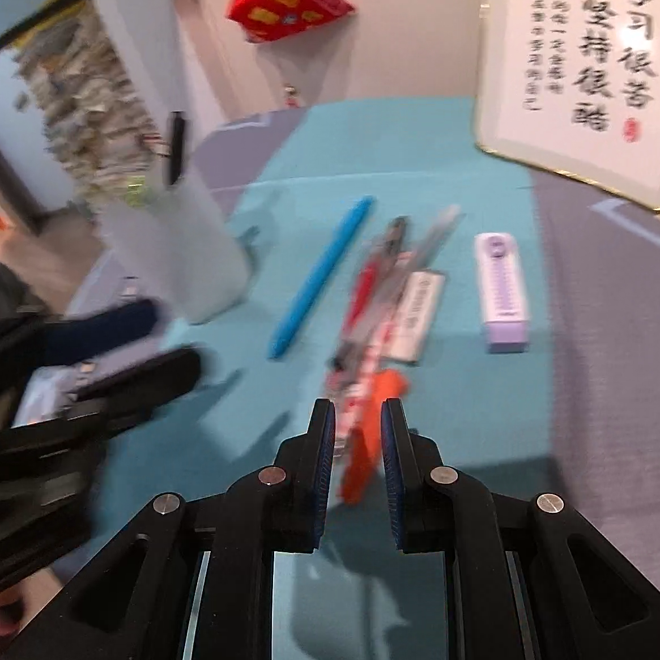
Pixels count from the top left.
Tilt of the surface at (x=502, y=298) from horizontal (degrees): 2 degrees
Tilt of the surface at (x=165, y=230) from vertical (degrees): 2 degrees
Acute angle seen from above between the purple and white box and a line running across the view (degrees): 80 degrees
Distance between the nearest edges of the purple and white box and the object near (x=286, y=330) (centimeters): 8 cm
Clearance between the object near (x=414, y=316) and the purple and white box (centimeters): 2 cm
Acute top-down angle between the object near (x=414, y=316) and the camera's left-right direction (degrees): 65 degrees
